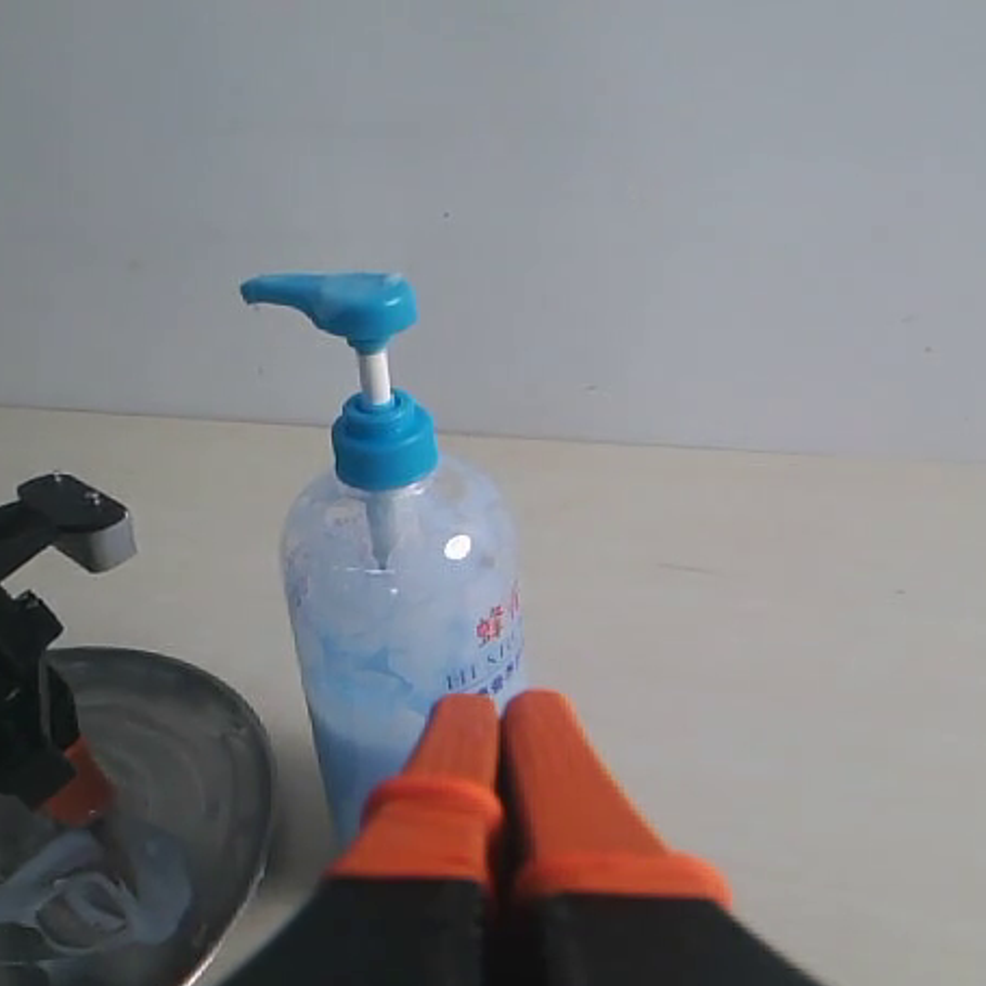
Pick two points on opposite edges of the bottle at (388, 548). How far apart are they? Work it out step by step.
True span: about 8.4 cm
Endpoints: (281, 564), (513, 530)
Apparent span = sqrt((513 - 281)^2 + (564 - 530)^2) = 234 px
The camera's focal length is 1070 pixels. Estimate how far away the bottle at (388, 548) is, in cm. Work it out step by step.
Distance = focal length * true span / apparent span = 1070 * 8.4 / 234 = 38.4 cm
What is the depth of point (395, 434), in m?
0.35
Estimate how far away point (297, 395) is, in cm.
80.2
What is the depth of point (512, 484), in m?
0.72
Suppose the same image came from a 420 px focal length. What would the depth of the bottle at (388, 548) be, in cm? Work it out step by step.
Distance = focal length * true span / apparent span = 420 * 8.4 / 234 = 15.1 cm
